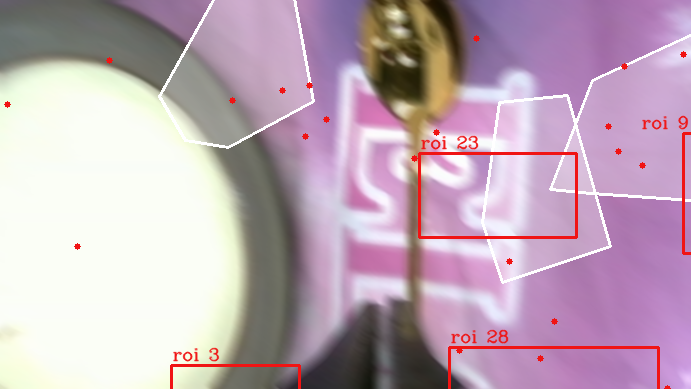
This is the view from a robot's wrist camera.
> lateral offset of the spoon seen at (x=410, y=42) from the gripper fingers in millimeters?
Right: 7 millimeters.
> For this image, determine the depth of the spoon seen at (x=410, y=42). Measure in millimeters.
Approx. 257 millimeters.
